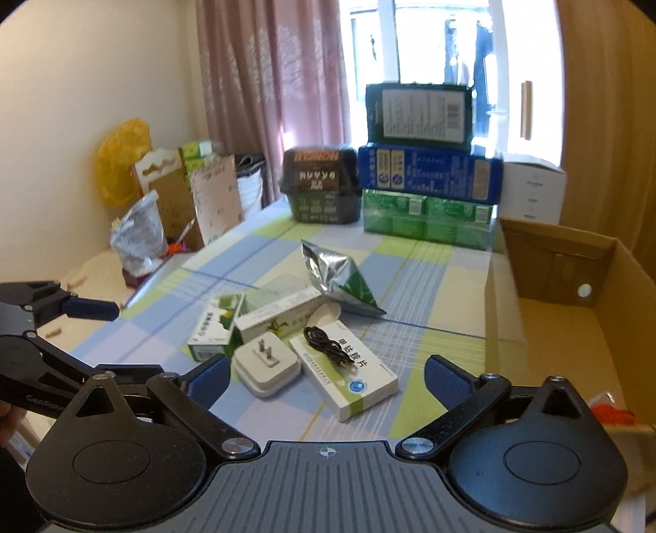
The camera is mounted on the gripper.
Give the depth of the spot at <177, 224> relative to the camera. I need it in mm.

1249 mm.

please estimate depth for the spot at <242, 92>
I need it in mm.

1591 mm.

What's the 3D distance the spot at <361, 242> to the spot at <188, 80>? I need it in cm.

200.9 cm.

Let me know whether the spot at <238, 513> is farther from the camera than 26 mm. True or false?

True.

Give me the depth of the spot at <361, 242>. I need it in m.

0.613 m.

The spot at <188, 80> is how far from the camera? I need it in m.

1.665 m.

